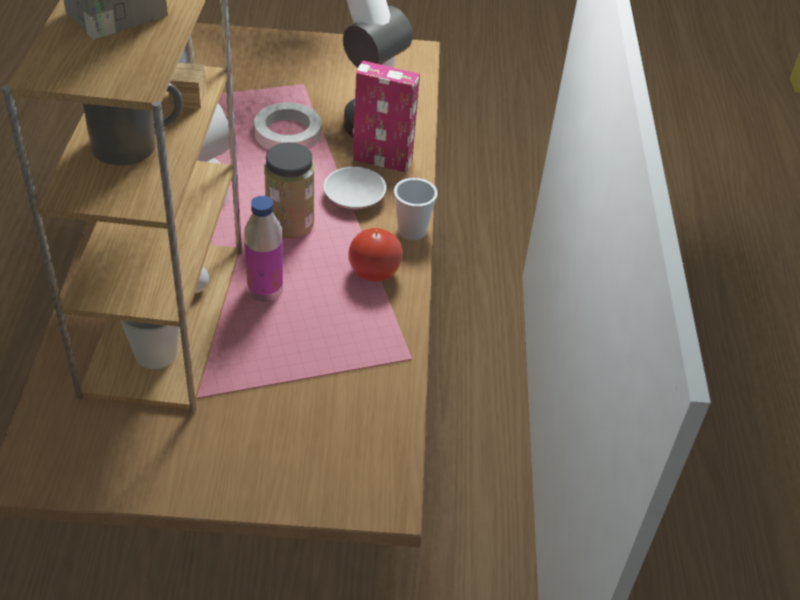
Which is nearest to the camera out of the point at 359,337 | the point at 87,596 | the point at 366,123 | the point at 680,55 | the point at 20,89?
the point at 20,89

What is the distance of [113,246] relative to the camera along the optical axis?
1374 millimetres

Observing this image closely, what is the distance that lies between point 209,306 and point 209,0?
2.030 metres

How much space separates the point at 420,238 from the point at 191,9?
595mm

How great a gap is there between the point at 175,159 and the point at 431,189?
50.0 centimetres

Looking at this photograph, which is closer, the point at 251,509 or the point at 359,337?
the point at 251,509

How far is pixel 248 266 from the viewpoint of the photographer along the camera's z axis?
1.517 metres

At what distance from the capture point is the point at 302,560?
1962 mm

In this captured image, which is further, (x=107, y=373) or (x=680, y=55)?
(x=680, y=55)

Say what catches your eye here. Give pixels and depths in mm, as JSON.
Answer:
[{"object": "jar", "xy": [291, 187], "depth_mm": 1575}]

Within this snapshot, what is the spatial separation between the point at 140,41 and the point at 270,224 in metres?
0.382

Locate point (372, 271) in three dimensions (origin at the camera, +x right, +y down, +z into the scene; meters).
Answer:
(-0.040, -0.041, 1.554)

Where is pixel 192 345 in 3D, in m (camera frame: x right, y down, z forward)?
(-0.285, 0.063, 1.475)

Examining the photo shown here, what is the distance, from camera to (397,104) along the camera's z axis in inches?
66.81

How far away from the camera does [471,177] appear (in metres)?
2.774

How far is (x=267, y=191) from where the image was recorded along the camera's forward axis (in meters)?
1.602

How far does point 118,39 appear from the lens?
3.741ft

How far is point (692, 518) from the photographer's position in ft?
6.820
